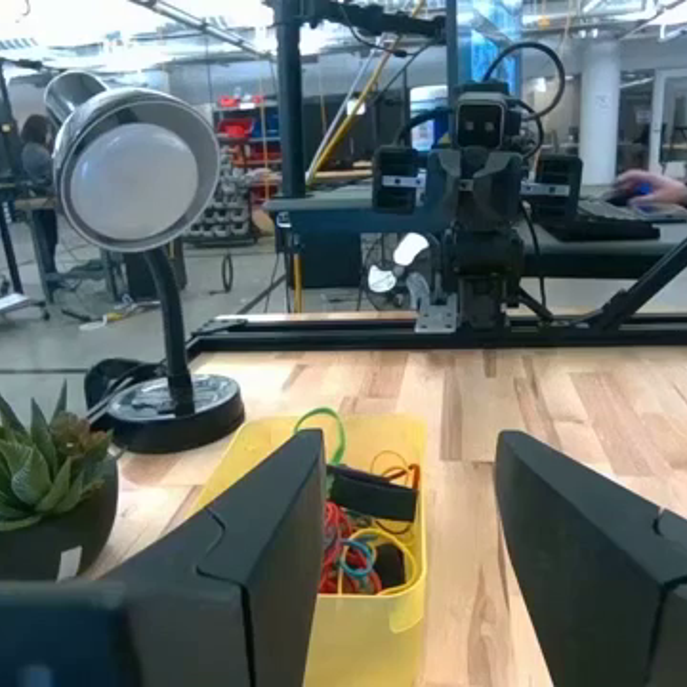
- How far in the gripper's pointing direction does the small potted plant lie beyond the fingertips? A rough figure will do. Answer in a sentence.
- The along-axis distance from the fingertips to the small potted plant works out to 20 cm.
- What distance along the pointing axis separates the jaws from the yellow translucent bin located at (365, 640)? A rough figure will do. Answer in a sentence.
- Along the tool axis, the yellow translucent bin sits beyond the tool tip by 11 cm.
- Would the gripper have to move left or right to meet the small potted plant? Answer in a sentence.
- To bring the tool in line with the small potted plant, nudge it left.
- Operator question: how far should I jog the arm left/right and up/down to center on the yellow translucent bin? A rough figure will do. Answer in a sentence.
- To point right at the yellow translucent bin, I need to shift 1 cm to the left and 15 cm down.
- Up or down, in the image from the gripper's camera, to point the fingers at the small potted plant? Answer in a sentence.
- To be aimed dead at the small potted plant, I should move in my camera view down.
